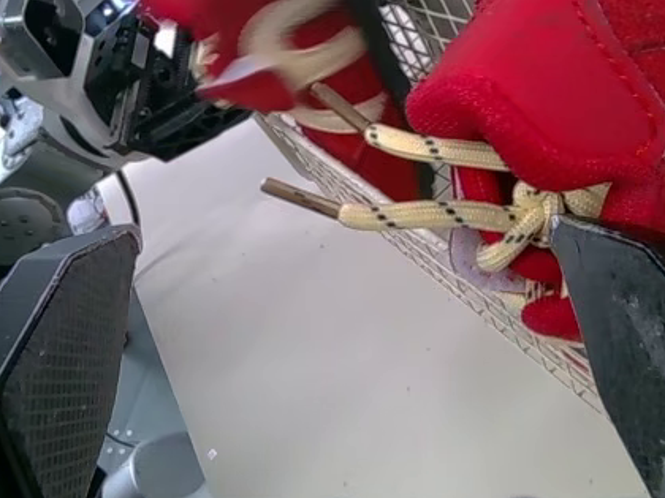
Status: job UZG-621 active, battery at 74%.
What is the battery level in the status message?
The battery level is 74%.
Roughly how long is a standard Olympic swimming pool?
A standard Olympic swimming pool is 50 metres long.
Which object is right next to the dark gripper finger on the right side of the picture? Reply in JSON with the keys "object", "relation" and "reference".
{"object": "red shoe with cream laces", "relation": "next to", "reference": "right gripper finger"}
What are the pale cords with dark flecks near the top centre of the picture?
Shoelaces
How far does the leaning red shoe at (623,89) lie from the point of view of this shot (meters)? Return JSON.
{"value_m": 0.104}
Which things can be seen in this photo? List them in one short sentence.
There are red shoes with cream laces, a white wire mesh, a pale tabletop, dark gripper fingers and part of another robot arm.
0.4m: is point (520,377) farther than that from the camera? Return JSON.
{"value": false}
